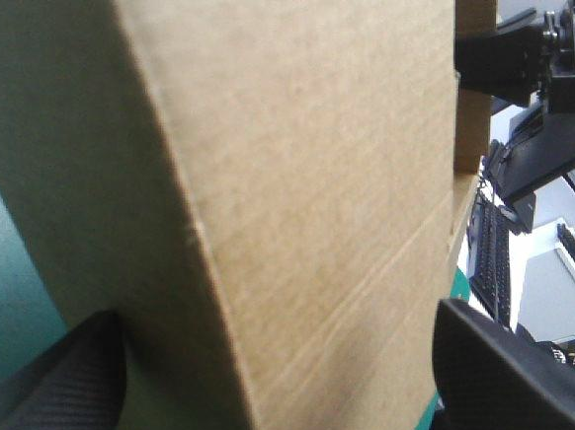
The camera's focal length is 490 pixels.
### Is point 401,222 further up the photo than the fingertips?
Yes.

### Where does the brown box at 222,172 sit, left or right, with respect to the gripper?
Left, as far as I can tell.

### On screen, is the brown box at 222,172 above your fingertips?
Yes.

